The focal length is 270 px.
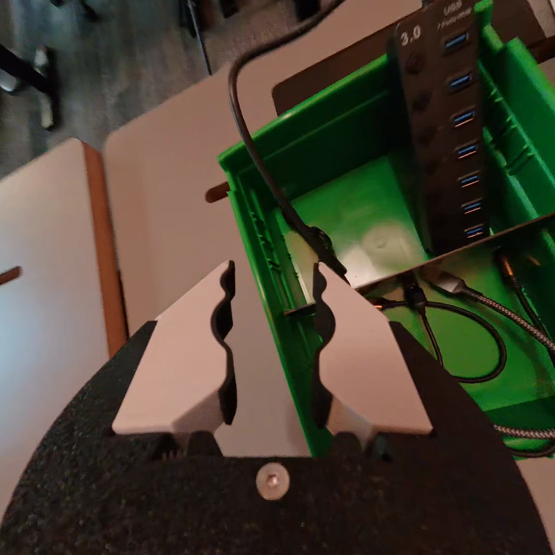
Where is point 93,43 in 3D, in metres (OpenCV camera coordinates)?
(-1.074, -1.351, 1.668)

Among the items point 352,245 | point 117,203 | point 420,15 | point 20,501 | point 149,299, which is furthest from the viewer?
point 117,203

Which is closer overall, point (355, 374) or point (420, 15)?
point (355, 374)

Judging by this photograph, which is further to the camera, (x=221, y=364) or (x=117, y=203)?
(x=117, y=203)

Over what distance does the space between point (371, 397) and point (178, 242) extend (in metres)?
0.342

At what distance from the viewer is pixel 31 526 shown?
1.75 inches

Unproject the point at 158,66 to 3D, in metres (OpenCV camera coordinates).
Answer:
(-0.615, -1.080, 1.473)

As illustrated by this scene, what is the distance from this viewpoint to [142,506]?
44 millimetres

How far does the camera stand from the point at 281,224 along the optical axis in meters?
0.322

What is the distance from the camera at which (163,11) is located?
1518mm

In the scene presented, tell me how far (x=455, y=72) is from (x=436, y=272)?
0.149 meters

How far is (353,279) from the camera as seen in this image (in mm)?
285

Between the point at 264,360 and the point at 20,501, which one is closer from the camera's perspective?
the point at 20,501

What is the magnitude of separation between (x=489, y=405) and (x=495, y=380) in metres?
0.022

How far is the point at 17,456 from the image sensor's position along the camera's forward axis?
36.4 centimetres

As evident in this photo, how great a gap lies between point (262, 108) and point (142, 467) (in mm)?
392

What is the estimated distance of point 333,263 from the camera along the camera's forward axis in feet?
0.635

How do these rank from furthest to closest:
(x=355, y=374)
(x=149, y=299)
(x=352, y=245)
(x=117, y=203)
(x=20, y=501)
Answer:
(x=117, y=203) → (x=149, y=299) → (x=352, y=245) → (x=355, y=374) → (x=20, y=501)

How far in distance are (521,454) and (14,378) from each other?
1.931ft

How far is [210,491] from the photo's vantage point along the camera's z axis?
4.6cm

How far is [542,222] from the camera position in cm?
19.2

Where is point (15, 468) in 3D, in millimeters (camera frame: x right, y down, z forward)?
(-366, 266, 361)

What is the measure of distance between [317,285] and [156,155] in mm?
376
